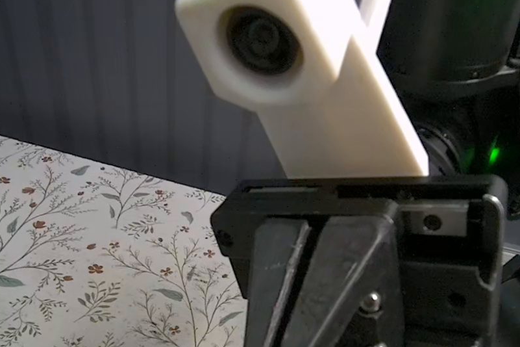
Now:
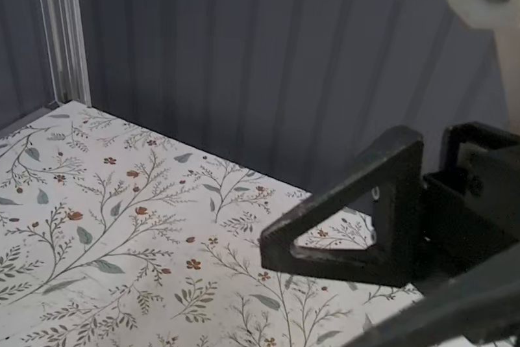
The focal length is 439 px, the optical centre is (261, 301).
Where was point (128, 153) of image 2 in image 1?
[22, 171]
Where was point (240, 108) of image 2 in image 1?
[132, 118]
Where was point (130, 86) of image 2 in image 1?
[19, 106]
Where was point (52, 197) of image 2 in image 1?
out of view
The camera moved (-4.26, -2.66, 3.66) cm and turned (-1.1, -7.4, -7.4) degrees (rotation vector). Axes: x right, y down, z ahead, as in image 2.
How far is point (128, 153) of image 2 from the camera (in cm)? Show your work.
Same point in image 1: (22, 171)
Lens distortion: small, but non-square pixels can throw off triangulation
Depth by eye ≈ 60.3 cm
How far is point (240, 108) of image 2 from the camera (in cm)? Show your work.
Same point in image 1: (132, 118)
Lens distortion: small, but non-square pixels can throw off triangulation
Depth by eye ≈ 63.5 cm
